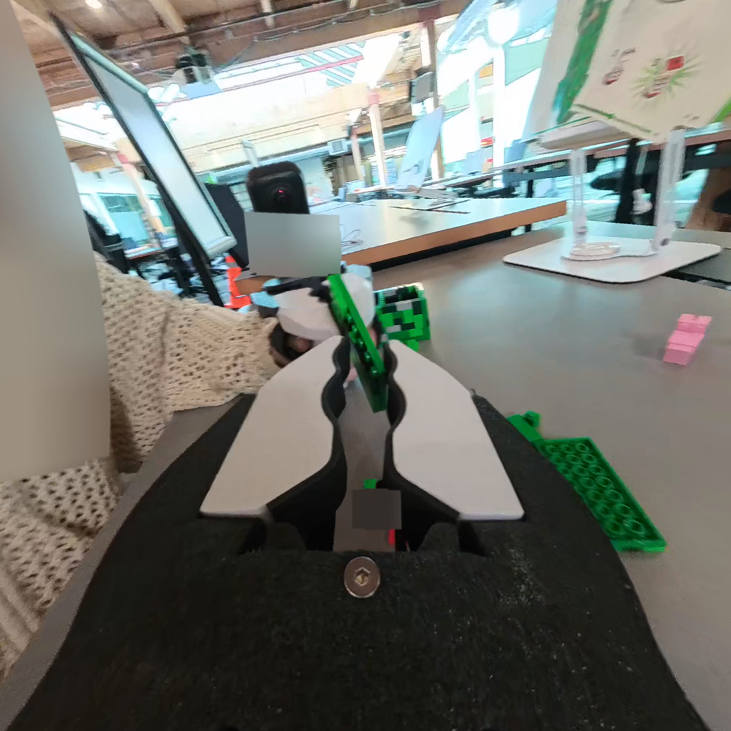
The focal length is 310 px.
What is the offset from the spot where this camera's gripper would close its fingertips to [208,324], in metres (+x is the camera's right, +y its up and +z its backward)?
(-0.173, 0.035, -0.193)

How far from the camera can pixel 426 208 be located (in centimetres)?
110.1

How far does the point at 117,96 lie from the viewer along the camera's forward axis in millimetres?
461

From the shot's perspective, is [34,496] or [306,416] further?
[34,496]

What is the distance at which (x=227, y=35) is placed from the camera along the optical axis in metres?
4.236

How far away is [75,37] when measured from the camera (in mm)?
402

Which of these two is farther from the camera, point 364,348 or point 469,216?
point 469,216

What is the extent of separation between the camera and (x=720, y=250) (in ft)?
1.249

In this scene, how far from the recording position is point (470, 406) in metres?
0.090

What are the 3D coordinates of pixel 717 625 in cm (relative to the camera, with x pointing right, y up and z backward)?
(13.0, -9.6, -11.4)

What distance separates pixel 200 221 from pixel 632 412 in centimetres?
66.8

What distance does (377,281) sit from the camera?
0.602 metres

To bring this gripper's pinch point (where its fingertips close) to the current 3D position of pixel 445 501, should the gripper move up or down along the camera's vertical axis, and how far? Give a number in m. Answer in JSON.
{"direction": "down", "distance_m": 0.039}

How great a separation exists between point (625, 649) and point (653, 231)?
26.96 inches

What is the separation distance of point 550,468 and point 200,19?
6524mm

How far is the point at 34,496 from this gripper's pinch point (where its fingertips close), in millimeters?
253

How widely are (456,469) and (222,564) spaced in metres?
0.050

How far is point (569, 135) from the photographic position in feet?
1.353

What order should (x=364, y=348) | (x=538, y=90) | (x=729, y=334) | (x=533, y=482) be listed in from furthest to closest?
(x=538, y=90), (x=729, y=334), (x=364, y=348), (x=533, y=482)

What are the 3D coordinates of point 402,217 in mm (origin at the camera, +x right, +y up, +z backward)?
(122, 492, -1017)

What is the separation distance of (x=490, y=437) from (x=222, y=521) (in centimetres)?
6.5

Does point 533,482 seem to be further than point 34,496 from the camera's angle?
No

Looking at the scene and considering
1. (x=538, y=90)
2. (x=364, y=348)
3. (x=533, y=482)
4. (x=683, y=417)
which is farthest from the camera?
(x=538, y=90)

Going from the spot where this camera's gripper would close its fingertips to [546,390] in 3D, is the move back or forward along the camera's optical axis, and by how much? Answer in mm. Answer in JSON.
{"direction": "forward", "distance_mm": 96}

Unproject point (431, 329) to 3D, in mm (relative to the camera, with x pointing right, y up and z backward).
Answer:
(80, 43, -373)

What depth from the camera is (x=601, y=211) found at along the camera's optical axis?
3.107m

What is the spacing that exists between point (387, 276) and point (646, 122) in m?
0.403
